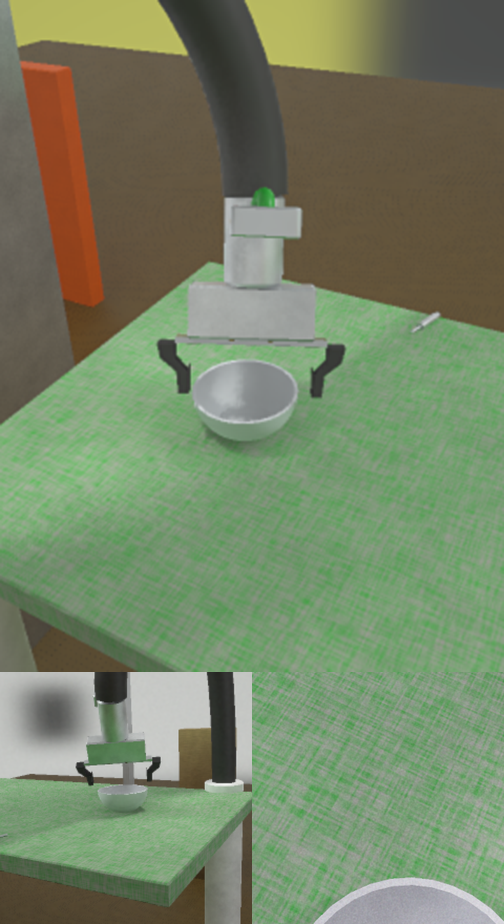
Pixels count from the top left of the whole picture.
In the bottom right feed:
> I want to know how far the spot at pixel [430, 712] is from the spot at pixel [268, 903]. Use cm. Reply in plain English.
In the real scene, the spot at pixel [430, 712] and the spot at pixel [268, 903] are separated by 14.2cm, point to point.
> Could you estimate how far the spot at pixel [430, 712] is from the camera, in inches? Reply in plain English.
The estimated depth of the spot at pixel [430, 712] from the camera is 9.5in.
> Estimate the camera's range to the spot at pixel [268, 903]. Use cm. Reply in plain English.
Measured from the camera, the spot at pixel [268, 903] is 19.9cm away.
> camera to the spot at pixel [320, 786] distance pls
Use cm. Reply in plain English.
The spot at pixel [320, 786] appears at a camera distance of 22.1cm.
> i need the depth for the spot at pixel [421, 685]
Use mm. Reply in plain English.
Looking through the camera, the spot at pixel [421, 685] is about 247mm away.
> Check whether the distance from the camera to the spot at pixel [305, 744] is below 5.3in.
No.
